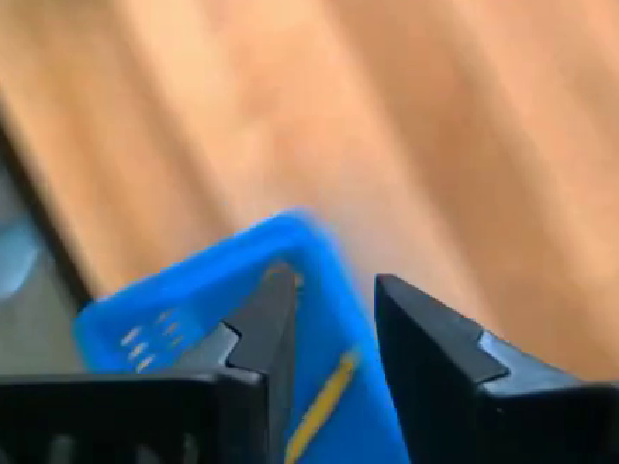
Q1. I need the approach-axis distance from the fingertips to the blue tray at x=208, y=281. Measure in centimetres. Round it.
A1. 10 cm

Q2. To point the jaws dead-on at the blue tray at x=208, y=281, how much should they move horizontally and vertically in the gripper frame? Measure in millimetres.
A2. left: 58 mm; down: 57 mm

